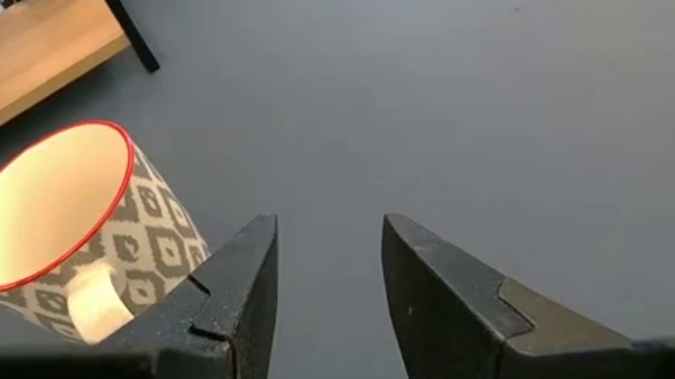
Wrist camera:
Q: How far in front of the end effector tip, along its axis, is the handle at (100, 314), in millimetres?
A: 50
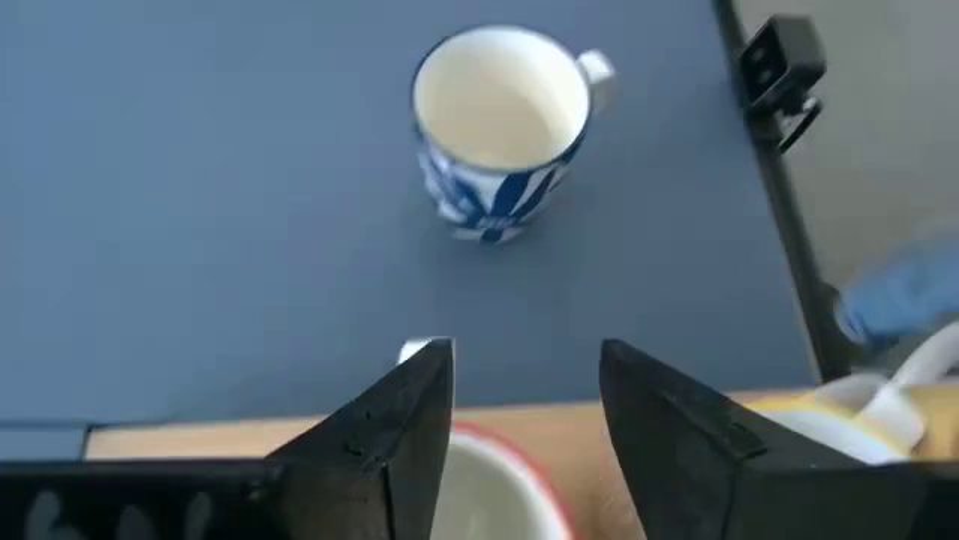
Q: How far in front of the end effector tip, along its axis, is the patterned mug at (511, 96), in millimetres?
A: 180
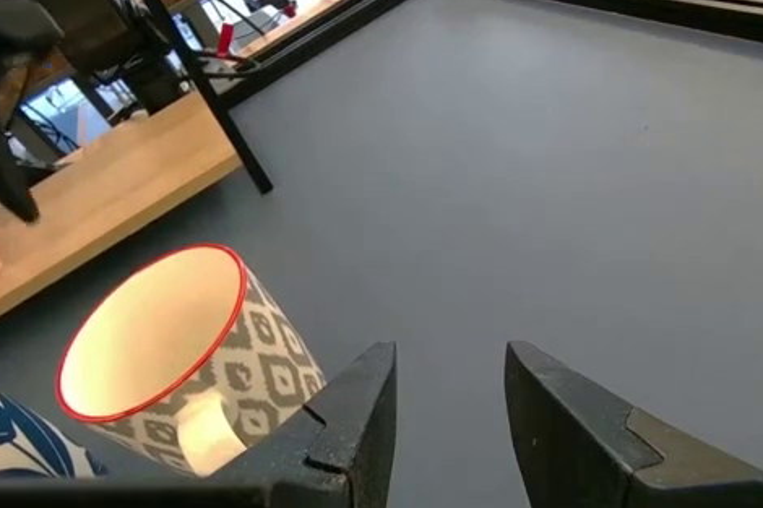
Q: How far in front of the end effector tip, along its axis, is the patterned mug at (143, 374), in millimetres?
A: 92
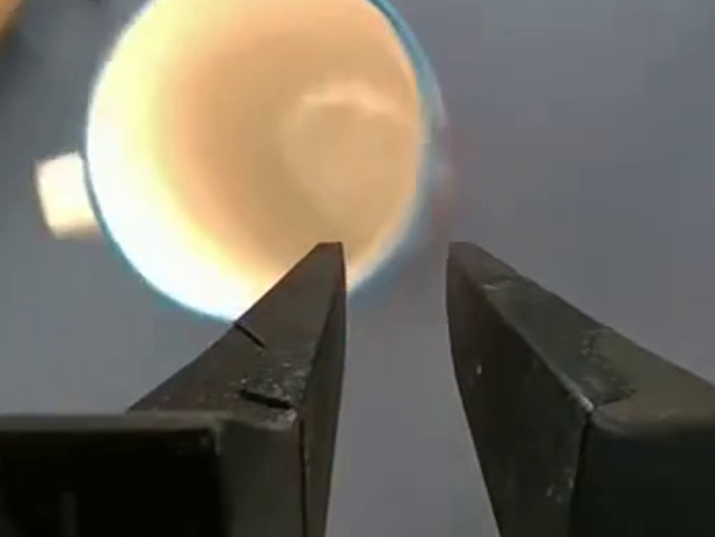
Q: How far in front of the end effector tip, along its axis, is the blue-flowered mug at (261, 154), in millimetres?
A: 70
